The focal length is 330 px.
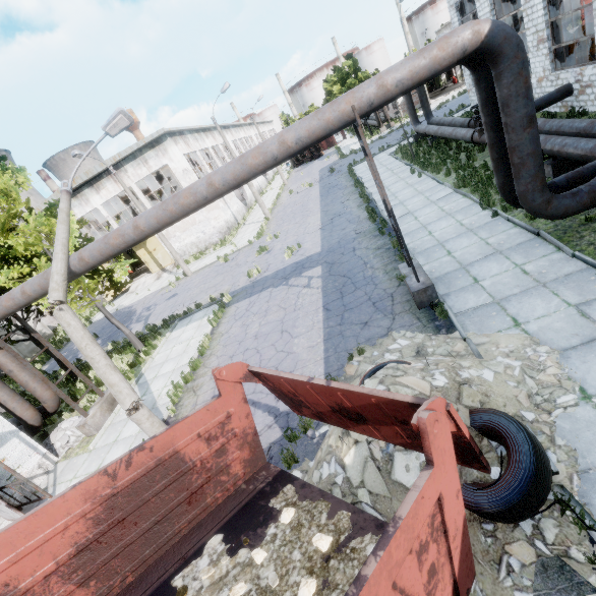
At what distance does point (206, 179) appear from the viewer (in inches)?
293

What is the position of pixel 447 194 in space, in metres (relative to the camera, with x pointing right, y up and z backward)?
(6.49, 4.50, -14.05)

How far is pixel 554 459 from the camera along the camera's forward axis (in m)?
4.42

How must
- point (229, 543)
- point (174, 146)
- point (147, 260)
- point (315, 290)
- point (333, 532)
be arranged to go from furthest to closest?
point (147, 260), point (174, 146), point (315, 290), point (229, 543), point (333, 532)

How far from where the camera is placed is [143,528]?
3.83 meters

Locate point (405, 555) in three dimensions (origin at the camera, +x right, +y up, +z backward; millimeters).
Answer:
(692, -1659, -2071)

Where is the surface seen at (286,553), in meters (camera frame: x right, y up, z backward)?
(-0.12, -2.75, -3.49)

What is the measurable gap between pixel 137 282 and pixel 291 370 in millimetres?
29638

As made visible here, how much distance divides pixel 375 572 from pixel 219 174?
24.1ft

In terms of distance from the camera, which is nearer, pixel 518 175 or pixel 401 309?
pixel 518 175

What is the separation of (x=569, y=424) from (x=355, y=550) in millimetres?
3781

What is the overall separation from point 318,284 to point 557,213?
7.77 meters

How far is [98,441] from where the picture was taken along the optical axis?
11.3 m

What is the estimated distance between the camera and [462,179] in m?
13.6

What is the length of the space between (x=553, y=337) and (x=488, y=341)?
1.08 meters

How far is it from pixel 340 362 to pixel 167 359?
8979 mm

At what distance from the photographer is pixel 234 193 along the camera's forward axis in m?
36.8

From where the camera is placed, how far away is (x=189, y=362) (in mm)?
11899

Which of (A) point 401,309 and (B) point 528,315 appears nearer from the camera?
(B) point 528,315

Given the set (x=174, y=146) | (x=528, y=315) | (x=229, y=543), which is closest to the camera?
(x=229, y=543)

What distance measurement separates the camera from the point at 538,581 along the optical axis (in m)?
3.56

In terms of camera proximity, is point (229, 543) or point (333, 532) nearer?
point (333, 532)

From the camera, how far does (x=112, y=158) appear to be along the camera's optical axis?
27499 millimetres
